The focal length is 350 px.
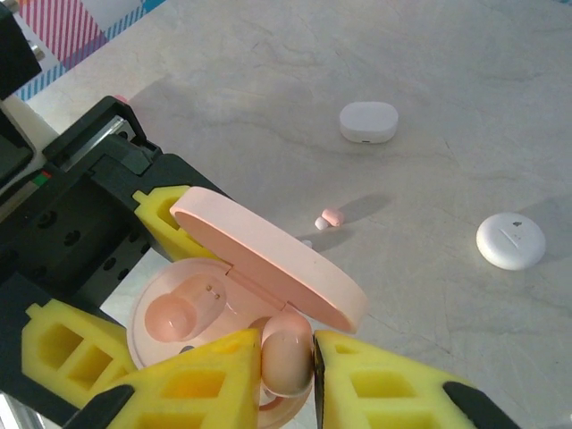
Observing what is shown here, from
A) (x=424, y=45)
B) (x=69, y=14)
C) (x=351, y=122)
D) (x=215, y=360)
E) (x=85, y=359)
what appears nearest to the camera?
(x=215, y=360)

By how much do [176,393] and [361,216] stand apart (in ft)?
0.938

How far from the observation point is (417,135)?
0.368m

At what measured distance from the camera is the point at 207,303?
11.0cm

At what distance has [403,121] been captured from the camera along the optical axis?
380 mm

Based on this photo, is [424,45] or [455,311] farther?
[424,45]

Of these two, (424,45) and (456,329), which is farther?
(424,45)

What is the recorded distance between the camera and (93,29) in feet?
1.908

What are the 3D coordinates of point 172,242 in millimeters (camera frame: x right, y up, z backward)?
(-37, -9, -119)

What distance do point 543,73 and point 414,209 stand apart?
221 mm

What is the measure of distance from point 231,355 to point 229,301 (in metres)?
0.034

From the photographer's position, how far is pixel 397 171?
35.3 centimetres

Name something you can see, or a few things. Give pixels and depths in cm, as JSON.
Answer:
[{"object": "pink earbud", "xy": [286, 342], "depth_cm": 8.9}]

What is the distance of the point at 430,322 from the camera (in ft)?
0.928

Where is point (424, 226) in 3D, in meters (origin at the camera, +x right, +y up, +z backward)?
(0.131, -0.010, -0.321)

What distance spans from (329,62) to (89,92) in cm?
34.3

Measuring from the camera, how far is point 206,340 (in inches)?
4.07

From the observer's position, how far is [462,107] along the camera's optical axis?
0.374 m
